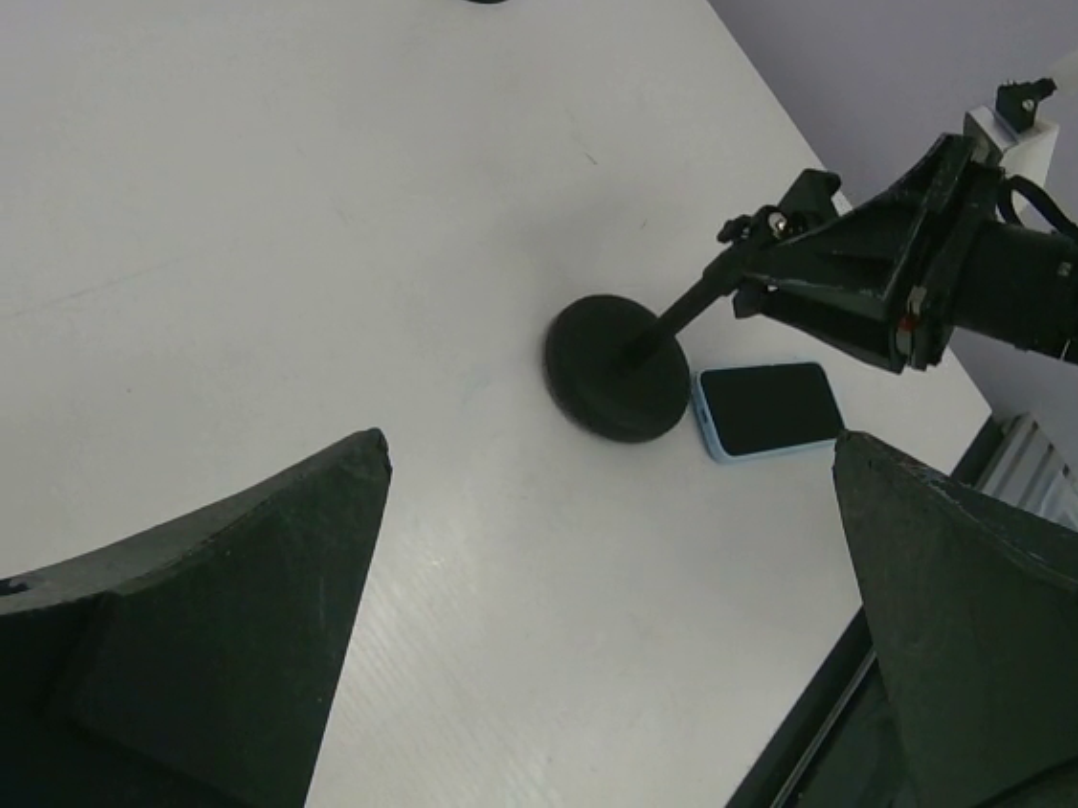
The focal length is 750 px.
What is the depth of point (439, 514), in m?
0.43
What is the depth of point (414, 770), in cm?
37.4
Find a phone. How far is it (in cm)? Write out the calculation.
Position in the image: (768, 410)
Opposite edges: (761, 365), (775, 454)
Size in pixels = √((775 - 761)² + (454 - 365)²) = 90 px
Physical size ≈ 7.3 cm
Distance from the camera = focal length × physical size / size in pixels = 750 × 7.3 / 90 = 60.8 cm
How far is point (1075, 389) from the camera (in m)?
0.79
